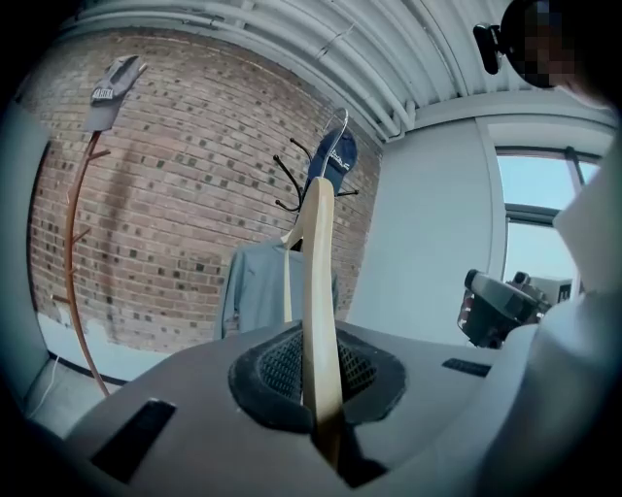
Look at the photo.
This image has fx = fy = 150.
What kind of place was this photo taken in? It was taken indoors, in a room with a brick wall and a white beamed ceiling.
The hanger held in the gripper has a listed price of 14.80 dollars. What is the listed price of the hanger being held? 14.80 dollars
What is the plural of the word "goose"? Geese
Compare point [344, 243] with the black coat rack at [299, 193]: which one is closer to the camera? The black coat rack at [299, 193].
Checking: how far is point [350, 316] from my camera right now? No need to be exact. 143 cm.
the depth at point [181, 281]? No need to be exact. 63 cm.
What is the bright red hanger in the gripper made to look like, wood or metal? It isn't red; it's a pale wood colour.
Give me the depth of point [318, 205]. No need to be exact. 11 cm.
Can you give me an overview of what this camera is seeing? A gripper holds a pale hanger upright in the middle of the view, inside a room with a brick wall and a white ceiling. Behind it are caps on stands and a grey-blue garment on a hanger. Daylight comes in on the right, where some dark equipment can also be seen.
